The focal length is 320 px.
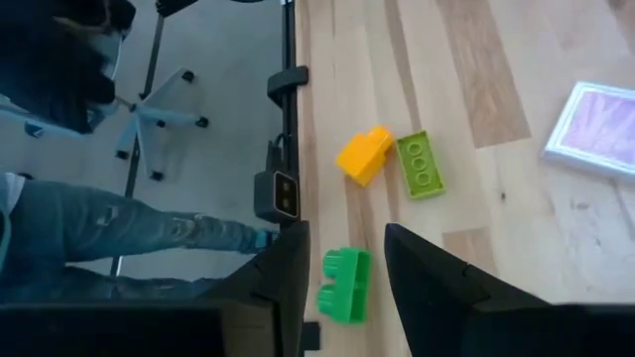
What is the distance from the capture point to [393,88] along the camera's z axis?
0.36 meters

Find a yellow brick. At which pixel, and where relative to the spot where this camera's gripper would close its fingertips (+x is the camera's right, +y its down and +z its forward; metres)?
(364, 156), offset (0.035, -0.042, 0.205)

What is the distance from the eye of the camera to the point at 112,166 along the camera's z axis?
198.9 cm

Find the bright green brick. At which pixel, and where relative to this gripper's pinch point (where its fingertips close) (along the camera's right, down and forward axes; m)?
[344,284], offset (0.013, 0.072, 0.172)

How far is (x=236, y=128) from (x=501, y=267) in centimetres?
151.8

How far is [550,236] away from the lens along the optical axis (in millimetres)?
256

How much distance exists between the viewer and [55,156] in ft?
7.62

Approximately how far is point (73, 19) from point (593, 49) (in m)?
1.47

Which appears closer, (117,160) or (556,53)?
(556,53)

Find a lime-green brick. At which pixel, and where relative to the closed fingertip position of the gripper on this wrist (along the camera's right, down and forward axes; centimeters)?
(422,165), offset (9.0, -3.3, 19.9)

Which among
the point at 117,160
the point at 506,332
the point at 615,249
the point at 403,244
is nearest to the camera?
the point at 506,332

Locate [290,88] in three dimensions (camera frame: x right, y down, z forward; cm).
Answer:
(-3.5, -11.9, 41.9)

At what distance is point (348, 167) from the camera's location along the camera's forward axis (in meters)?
0.32

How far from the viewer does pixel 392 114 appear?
1.144ft

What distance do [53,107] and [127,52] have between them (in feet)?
4.88

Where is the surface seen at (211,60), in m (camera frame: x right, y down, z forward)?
(-0.630, -0.710, 1.916)

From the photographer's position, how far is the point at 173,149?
179.2cm

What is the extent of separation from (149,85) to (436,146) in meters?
2.23

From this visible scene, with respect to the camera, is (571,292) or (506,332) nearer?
(506,332)

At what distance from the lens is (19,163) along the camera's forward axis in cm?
252.3
